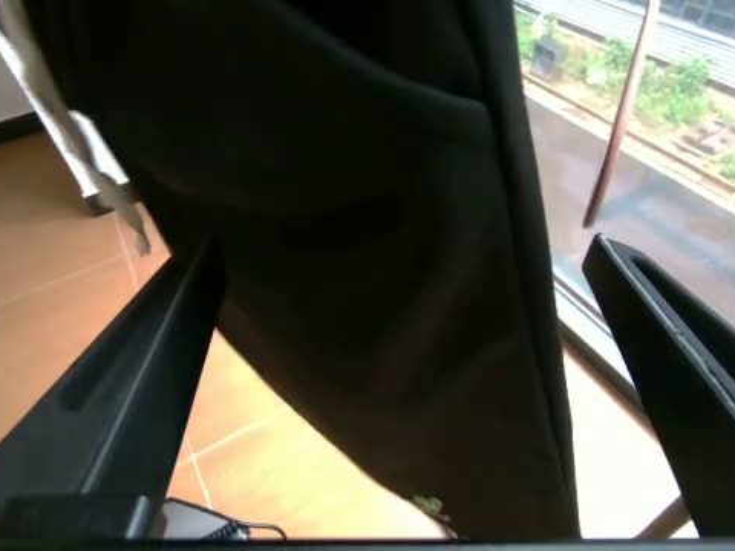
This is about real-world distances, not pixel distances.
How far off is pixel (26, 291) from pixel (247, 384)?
about 74.0 centimetres
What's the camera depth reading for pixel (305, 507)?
about 104.5 centimetres
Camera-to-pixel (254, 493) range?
about 107.6 centimetres
